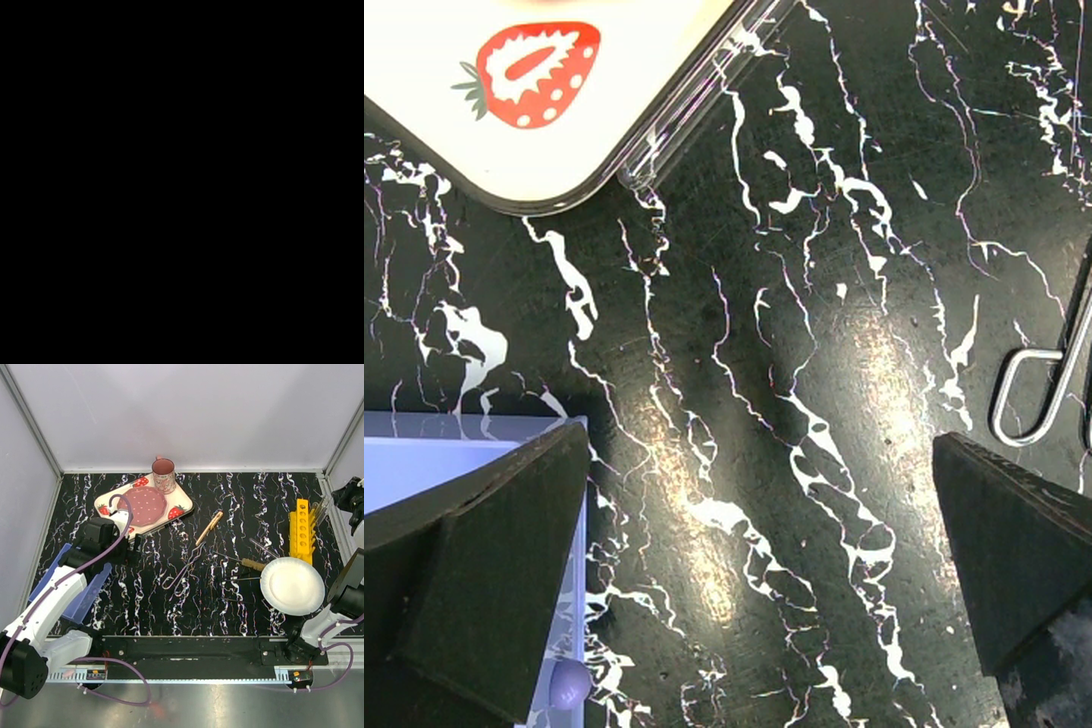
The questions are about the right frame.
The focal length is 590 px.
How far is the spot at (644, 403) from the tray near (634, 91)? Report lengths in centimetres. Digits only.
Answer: 14.1
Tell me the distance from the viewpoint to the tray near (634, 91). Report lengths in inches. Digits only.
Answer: 10.6
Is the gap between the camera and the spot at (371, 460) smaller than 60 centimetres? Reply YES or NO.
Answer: YES.
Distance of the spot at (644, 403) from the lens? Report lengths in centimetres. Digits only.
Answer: 28.3
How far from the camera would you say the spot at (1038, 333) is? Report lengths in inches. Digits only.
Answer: 10.8
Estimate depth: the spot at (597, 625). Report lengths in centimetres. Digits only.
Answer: 29.0
